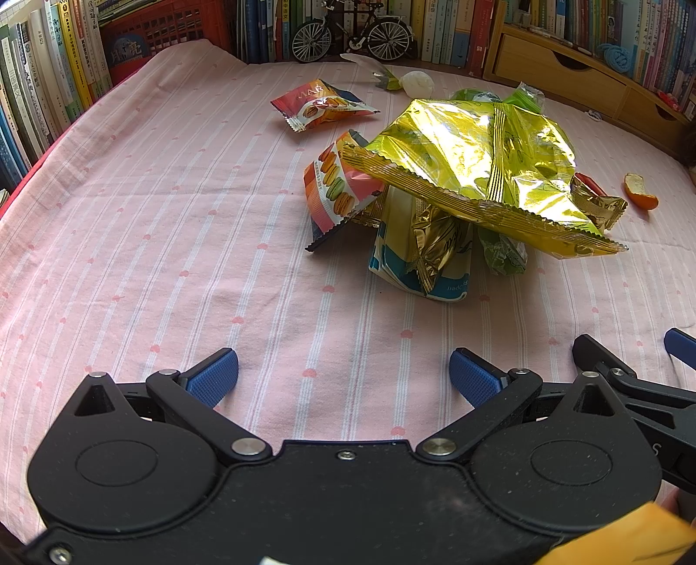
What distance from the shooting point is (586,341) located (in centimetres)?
14.0

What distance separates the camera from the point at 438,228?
0.505 feet

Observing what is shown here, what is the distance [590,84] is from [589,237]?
44.0cm

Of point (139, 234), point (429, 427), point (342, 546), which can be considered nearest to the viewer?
point (342, 546)

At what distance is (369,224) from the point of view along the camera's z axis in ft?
0.60

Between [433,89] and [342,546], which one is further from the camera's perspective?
[433,89]

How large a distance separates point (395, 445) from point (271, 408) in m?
0.09

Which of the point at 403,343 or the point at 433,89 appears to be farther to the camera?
the point at 433,89

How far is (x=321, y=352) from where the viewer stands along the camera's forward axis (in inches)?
6.09

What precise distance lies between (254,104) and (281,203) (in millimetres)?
164

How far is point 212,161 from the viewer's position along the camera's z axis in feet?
0.78

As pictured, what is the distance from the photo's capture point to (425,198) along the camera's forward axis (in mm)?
140

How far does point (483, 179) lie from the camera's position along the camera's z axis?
0.14m

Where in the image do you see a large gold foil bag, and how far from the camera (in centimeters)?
[478, 160], 14.5 centimeters

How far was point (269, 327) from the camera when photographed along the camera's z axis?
0.529 feet

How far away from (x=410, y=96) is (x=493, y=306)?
247 mm

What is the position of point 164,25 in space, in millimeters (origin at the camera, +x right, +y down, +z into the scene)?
(-261, -357, 309)

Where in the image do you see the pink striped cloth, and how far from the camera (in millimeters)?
(152, 226), 199 millimeters

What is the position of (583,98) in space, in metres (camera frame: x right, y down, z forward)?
(0.369, -0.274, 0.349)
